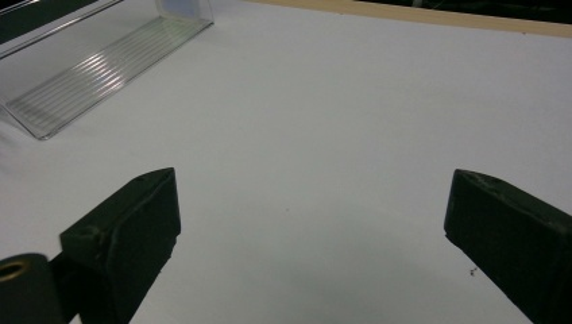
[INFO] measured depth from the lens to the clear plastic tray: 14.2 inches
